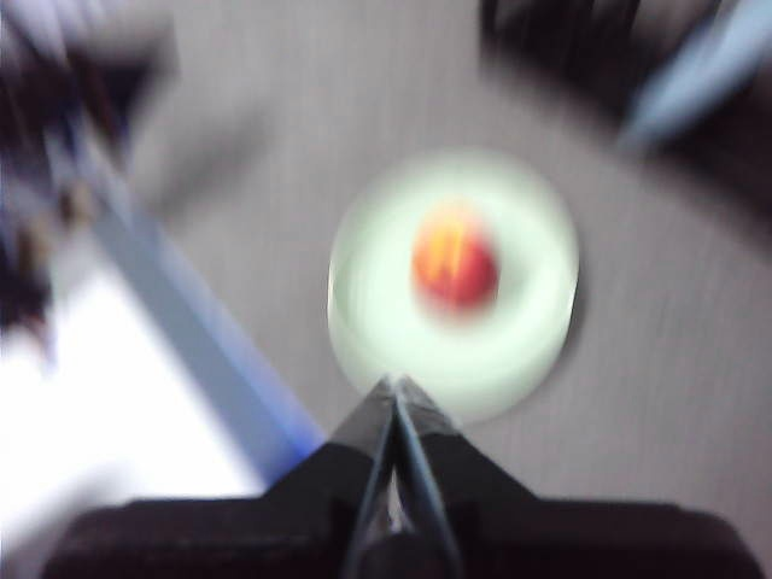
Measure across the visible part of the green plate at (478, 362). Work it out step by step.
Physical size ≈ 21.6 cm
Edge pixels: (331, 258), (572, 306)
Apparent size = √((572 − 331)² + (306 − 258)²) = 246 px
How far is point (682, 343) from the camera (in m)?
0.410
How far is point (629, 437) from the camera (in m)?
0.386
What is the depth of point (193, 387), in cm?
46.0
